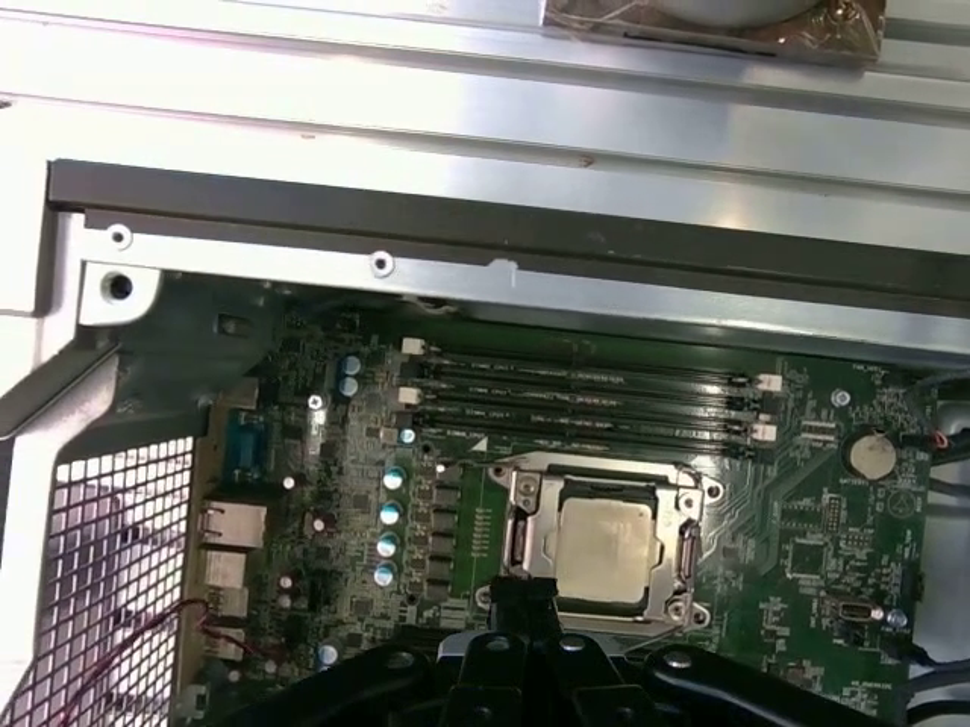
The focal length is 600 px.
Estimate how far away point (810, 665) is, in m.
0.263
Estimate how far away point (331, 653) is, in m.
0.253
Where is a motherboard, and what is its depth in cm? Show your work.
Location: (722, 500)
Opposite edges: (206, 512), (923, 510)
Apparent size = sqrt((923 - 206)^2 + (512 - 510)^2) = 717 px
Actual size ≈ 30.3 cm
Depth = focal length * actual size / apparent size = 600 * 30.3 / 717 = 25.4 cm
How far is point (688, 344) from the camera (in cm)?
26.0
